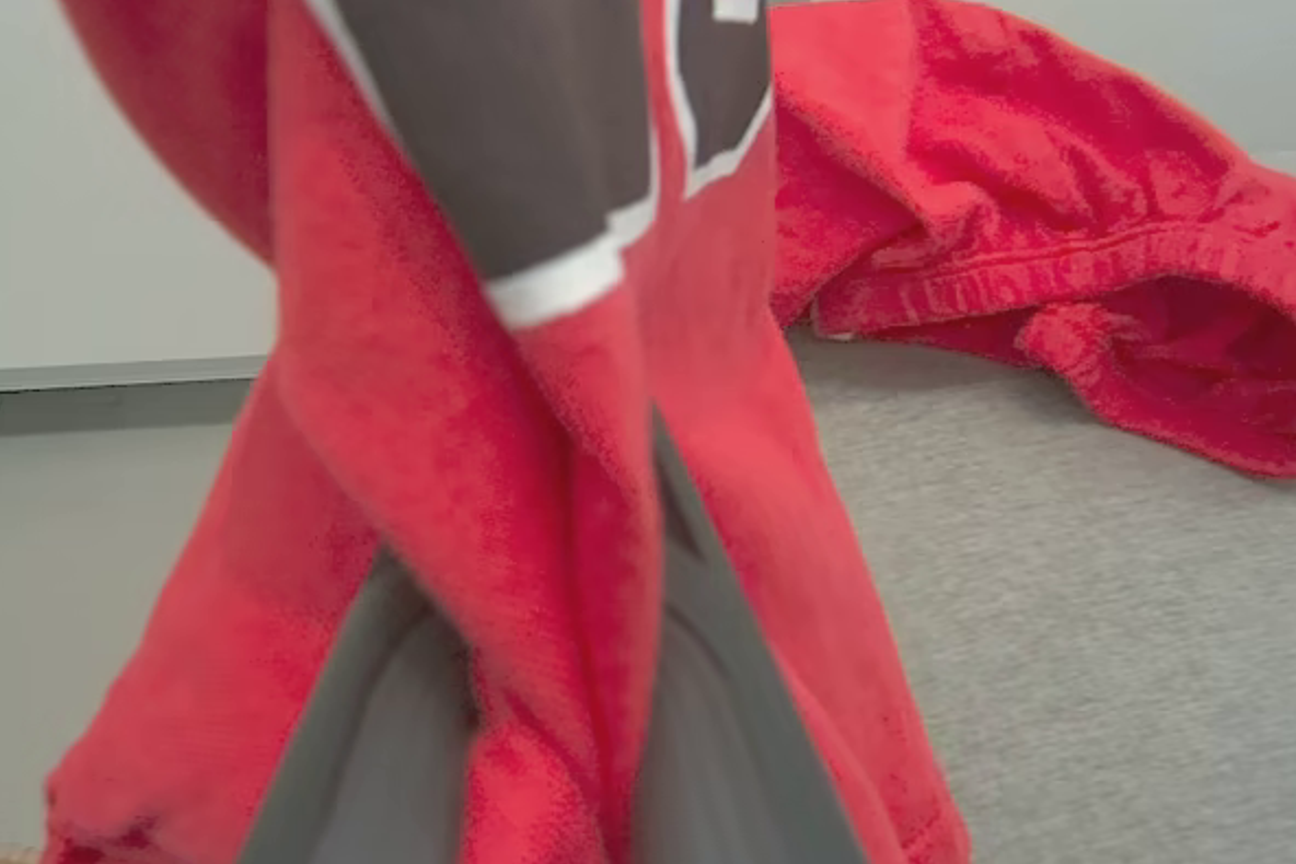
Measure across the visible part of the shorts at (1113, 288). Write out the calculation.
Physical size: about 8.9 cm
Opposite edges: (1079, 397), (1174, 99)
Size in pixels = sqrt((1174 - 1079)^2 + (397 - 99)^2) = 313 px
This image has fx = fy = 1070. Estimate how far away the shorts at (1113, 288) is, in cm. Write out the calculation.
Depth = focal length * physical size / size in pixels = 1070 * 8.9 / 313 = 30.4 cm
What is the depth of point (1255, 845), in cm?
21.0
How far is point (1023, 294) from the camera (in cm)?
30.8
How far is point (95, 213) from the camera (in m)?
0.726
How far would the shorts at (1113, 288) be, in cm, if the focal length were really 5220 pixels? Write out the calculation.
Depth = focal length * physical size / size in pixels = 5220 * 8.9 / 313 = 148.4 cm
